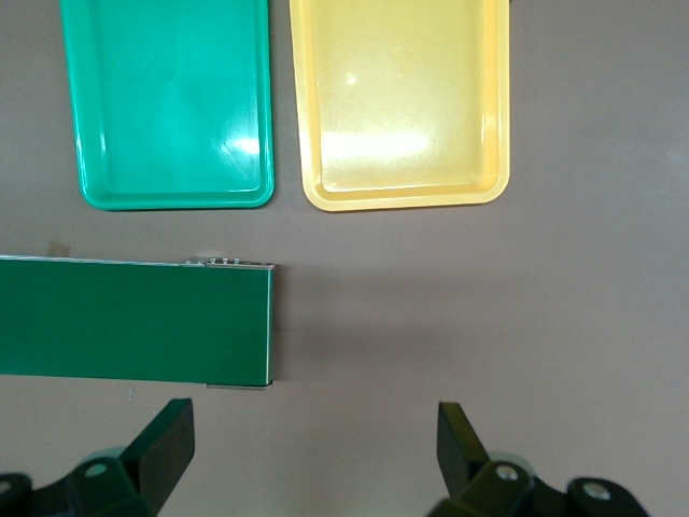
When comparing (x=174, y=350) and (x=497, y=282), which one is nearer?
(x=174, y=350)

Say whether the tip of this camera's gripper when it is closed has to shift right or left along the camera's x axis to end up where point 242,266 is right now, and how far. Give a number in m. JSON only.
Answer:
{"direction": "left", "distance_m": 0.117}

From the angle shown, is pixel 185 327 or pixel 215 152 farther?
pixel 215 152

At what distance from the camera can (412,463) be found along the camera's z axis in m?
0.612

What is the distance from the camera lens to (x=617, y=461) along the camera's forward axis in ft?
2.003

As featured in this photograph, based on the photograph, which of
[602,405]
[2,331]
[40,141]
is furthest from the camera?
[602,405]

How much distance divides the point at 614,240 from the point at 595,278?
5.6 cm

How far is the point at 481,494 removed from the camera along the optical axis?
9.6 cm

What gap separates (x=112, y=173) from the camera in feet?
1.826

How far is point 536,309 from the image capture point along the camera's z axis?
579mm

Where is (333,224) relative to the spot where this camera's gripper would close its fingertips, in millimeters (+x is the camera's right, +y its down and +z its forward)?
(-8, -108, 401)

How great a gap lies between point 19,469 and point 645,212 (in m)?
0.969

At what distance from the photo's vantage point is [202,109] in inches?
21.44

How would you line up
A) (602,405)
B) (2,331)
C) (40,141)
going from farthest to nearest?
(602,405)
(40,141)
(2,331)

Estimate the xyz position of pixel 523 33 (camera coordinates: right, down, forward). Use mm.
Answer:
(226, -290, 528)

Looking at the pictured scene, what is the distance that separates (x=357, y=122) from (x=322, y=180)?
8.9 cm

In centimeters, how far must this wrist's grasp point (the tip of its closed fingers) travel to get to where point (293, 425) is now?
48.2

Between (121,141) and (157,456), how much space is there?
0.540 meters

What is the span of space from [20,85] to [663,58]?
83.4 centimetres

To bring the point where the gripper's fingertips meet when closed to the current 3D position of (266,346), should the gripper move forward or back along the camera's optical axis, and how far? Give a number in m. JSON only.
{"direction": "forward", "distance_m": 0.360}

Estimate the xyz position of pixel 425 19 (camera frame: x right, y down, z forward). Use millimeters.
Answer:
(100, -306, 526)

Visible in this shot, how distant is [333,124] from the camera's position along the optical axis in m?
0.546

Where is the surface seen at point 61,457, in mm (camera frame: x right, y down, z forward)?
(-424, 293, 614)

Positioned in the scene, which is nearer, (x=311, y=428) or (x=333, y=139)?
(x=333, y=139)

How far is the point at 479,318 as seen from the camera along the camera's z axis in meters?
0.581

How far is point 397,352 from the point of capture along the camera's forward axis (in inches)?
23.18

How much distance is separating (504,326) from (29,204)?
2.216 ft
